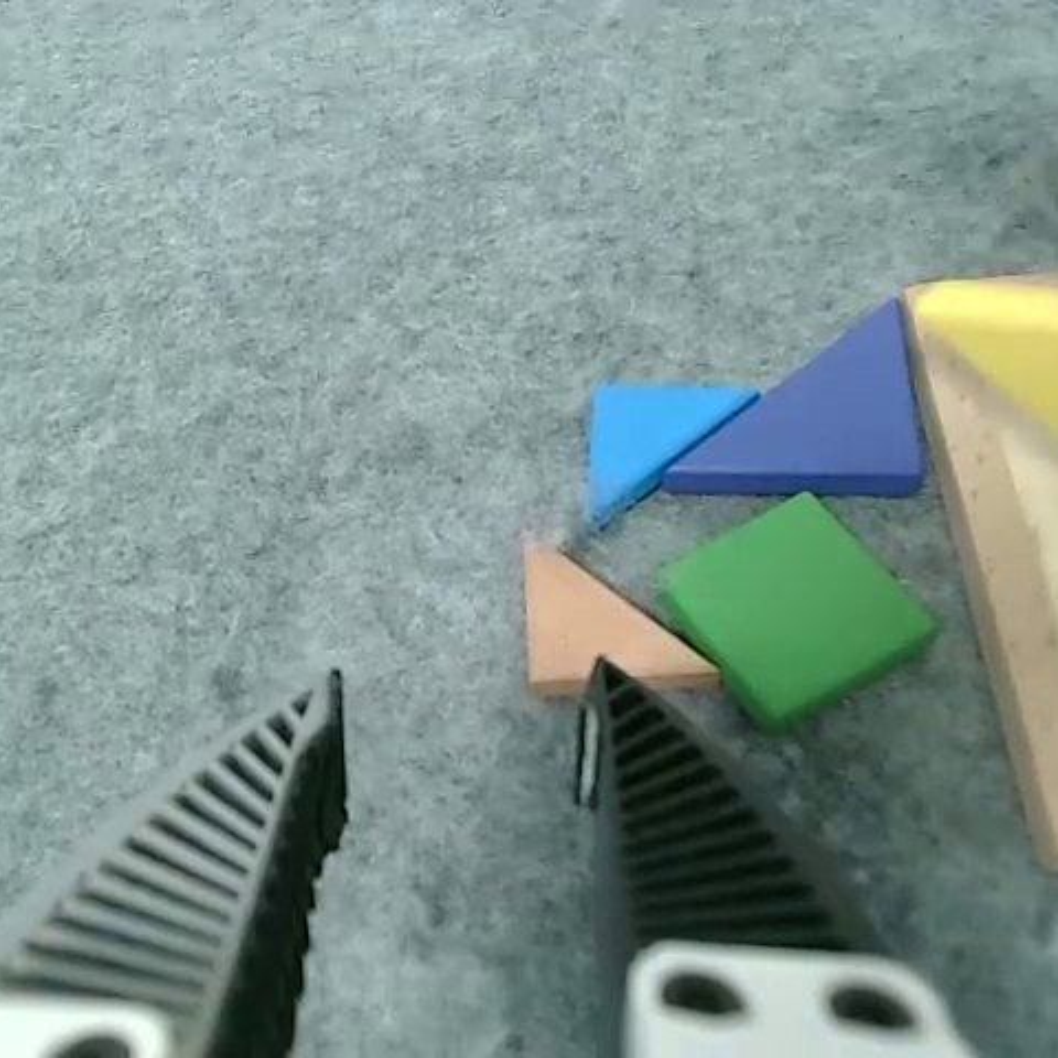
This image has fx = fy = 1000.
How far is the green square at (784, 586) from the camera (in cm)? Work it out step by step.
True size ≈ 3.3 cm
Edge pixels: (750, 522), (843, 695)
Apparent size = √((843 − 750)² + (695 − 522)²) = 196 px
Distance = focal length × true size / apparent size = 1000 × 3.3 / 196 = 16.8 cm
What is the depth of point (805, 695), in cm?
16.4
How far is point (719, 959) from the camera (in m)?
0.079
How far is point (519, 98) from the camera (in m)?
0.254
